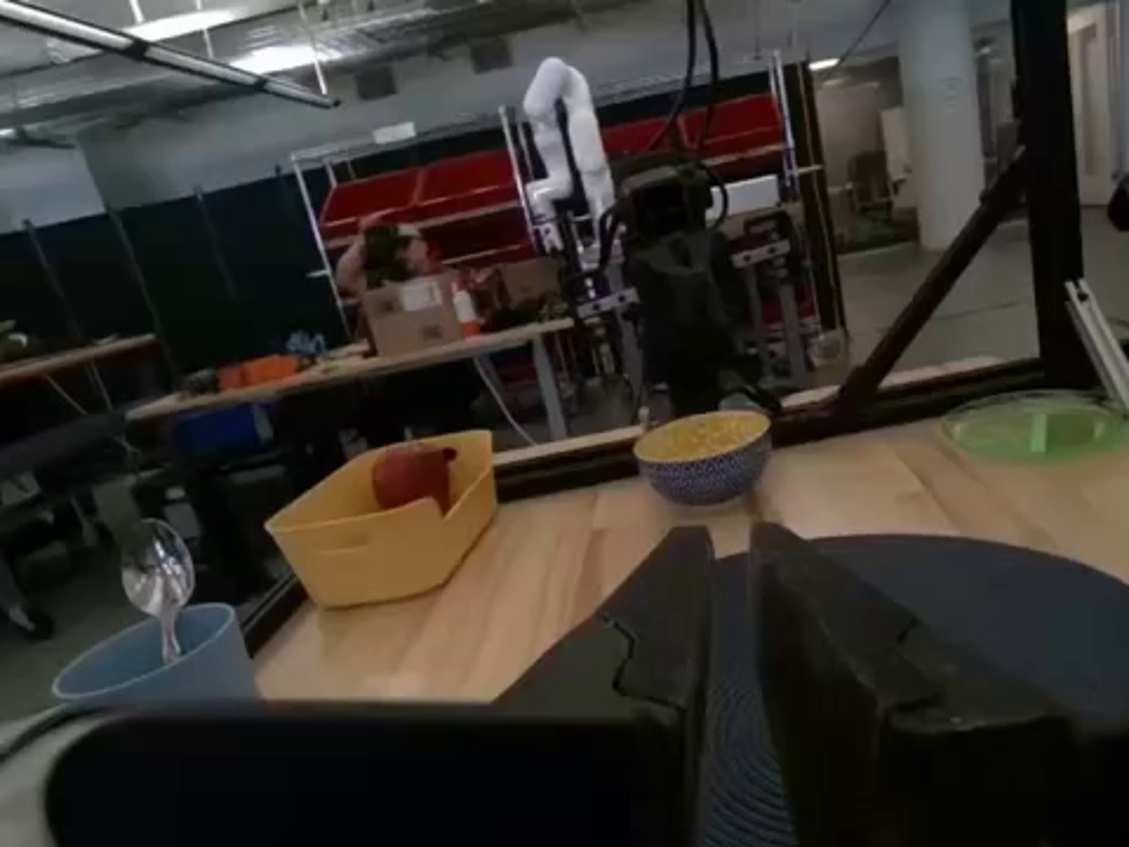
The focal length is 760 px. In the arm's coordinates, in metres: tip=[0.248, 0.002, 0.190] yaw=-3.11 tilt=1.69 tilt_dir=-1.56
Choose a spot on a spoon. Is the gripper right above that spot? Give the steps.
Spoon: pixel (158, 577)
Where the gripper would land: below the image
Error right in the image ≈ -0.303 m
Error up in the image ≈ 0.270 m
Image right, in the arm's axes = (cos(yaw), sin(yaw)) = (cos(-3.11), sin(-3.11)) = (-1.000, -0.032)
Image up, in the arm's axes = (-sin(yaw), cos(yaw)) = (0.032, -1.000)
Move = error right × image right + error up × image up = -0.303 × (-1.000, -0.032) + 0.270 × (0.032, -1.000) = (0.312, -0.260) m
New position = tip + move = (0.248, 0.002) + (0.312, -0.260) = (0.560, -0.258) m
Length of the move = √(0.312² + (-0.260)²) = 0.406 m
Lined up (within 0.02 m)? 0.406 ≥ 0.02, so no
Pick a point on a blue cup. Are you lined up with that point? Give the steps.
Blue cup: pixel (222, 678)
Where the gripper would land: below the image
Error right in the image ≈ -0.258 m
Error up in the image ≈ 0.230 m
Image right, in the arm's axes = (cos(yaw), sin(yaw)) = (cos(-3.11), sin(-3.11)) = (-1.000, -0.032)
Image up, in the arm's axes = (-sin(yaw), cos(yaw)) = (0.032, -1.000)
Move = error right × image right + error up × image up = -0.258 × (-1.000, -0.032) + 0.230 × (0.032, -1.000) = (0.265, -0.222) m
New position = tip + move = (0.248, 0.002) + (0.265, -0.222) = (0.513, -0.220) m
Length of the move = √(0.265² + (-0.222)²) = 0.346 m
Lined up (within 0.02 m)? 0.346 ≥ 0.02, so no
